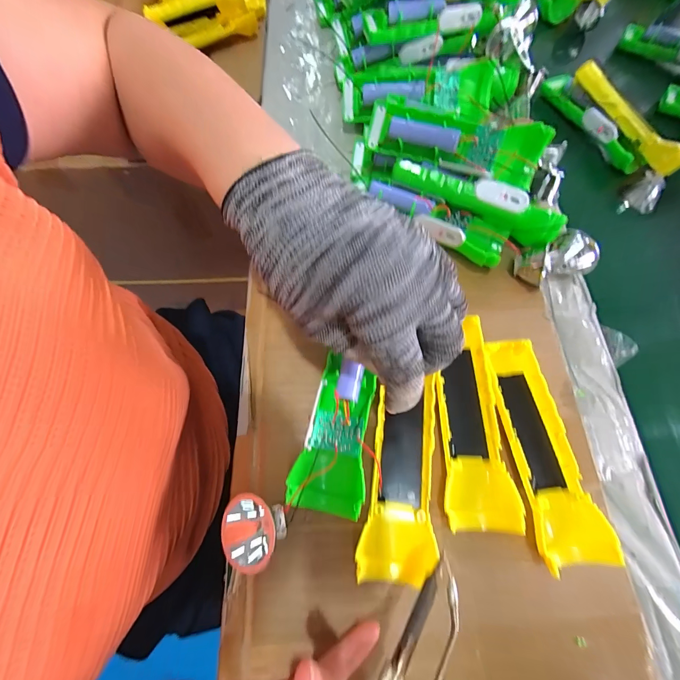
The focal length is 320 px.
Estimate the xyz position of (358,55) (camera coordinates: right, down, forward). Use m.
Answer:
(0.023, -0.340, 0.385)

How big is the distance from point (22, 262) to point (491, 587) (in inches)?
13.26

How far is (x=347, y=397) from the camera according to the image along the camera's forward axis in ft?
0.775

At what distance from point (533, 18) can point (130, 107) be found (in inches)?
18.02

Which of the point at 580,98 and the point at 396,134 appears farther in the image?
the point at 580,98

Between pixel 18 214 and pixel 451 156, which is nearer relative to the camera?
pixel 18 214

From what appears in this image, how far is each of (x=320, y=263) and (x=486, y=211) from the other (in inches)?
9.25

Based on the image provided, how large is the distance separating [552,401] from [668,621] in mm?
168

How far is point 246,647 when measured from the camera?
207 millimetres

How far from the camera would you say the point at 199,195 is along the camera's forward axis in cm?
54.5

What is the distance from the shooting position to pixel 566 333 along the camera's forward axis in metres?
0.307

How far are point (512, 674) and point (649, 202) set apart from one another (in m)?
0.483

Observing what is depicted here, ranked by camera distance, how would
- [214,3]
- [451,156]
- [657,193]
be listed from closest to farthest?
[451,156] → [657,193] → [214,3]

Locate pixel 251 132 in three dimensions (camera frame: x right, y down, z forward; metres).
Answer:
(-0.059, -0.138, 0.214)

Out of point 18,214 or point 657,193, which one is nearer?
point 18,214

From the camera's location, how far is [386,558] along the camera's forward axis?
22.2 centimetres

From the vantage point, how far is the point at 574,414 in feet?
0.885

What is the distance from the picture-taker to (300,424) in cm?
25.9

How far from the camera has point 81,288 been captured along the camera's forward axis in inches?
6.99

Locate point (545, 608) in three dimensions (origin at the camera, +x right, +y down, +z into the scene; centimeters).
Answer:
(14.0, 18.3, 21.9)

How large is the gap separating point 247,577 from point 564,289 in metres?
0.369

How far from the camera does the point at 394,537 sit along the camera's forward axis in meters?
0.230

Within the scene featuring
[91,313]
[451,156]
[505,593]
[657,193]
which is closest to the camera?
[91,313]
